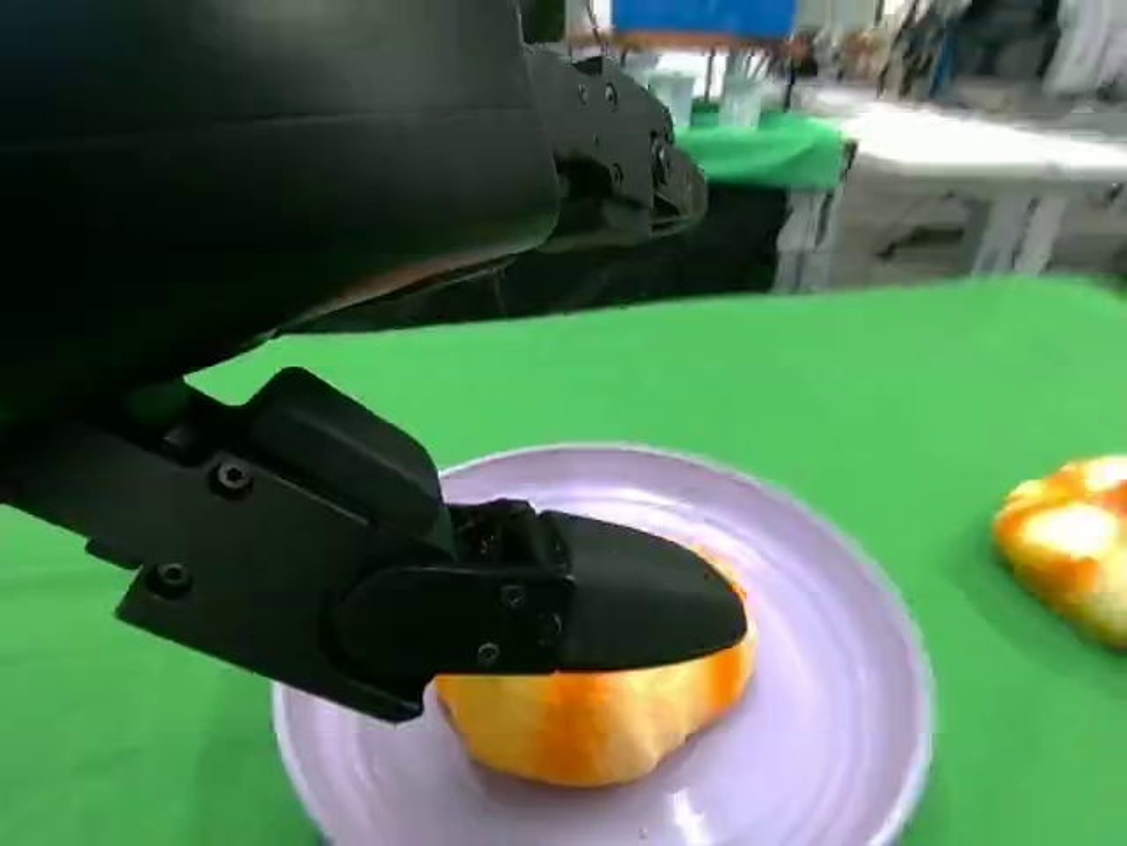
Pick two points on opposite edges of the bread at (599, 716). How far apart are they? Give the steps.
Physical size ≈ 8.2 cm
Edges: (466, 742), (743, 690)
Apparent size = sqrt((743 - 466)^2 + (742 - 690)^2) = 282 px
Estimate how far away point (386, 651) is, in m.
0.093
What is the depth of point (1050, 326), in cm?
53.2
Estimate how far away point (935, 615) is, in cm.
25.9
